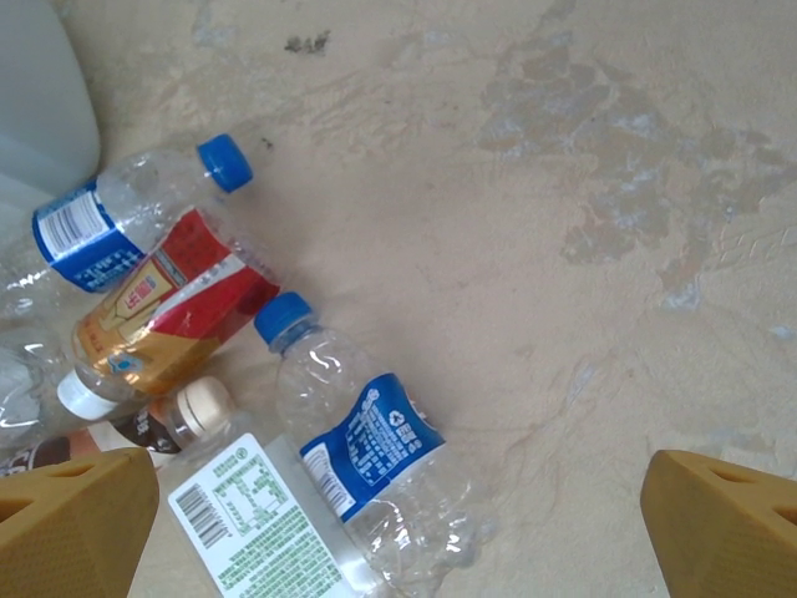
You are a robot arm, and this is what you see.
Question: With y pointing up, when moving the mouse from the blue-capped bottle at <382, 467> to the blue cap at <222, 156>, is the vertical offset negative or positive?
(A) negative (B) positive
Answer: B

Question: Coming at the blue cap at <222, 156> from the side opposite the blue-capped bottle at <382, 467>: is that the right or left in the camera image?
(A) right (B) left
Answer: B

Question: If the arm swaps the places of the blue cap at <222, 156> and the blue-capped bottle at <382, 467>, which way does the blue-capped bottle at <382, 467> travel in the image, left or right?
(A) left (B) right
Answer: A

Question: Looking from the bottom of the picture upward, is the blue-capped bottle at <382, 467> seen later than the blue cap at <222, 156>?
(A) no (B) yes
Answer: A

